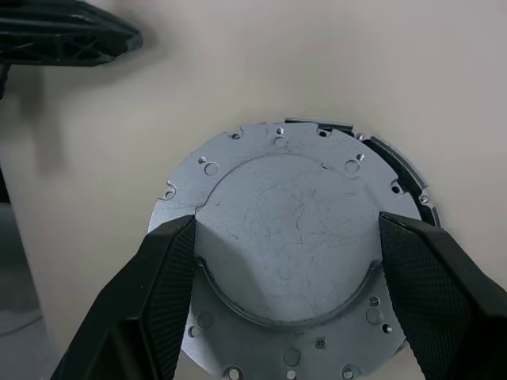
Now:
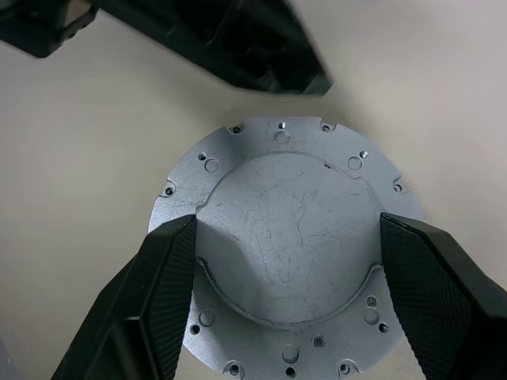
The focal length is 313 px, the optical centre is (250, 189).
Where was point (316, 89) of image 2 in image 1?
moved
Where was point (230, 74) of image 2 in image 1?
moved
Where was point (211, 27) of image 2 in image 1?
moved
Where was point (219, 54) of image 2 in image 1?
moved
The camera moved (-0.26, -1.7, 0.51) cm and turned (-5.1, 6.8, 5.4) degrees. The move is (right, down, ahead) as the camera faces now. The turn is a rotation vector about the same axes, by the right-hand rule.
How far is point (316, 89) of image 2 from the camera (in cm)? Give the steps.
Match in image 1: it moved, so can't triangulate
Estimated depth: about 11.3 cm
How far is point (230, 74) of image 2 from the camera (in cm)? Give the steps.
Match in image 1: it moved, so can't triangulate
Estimated depth: about 9.7 cm
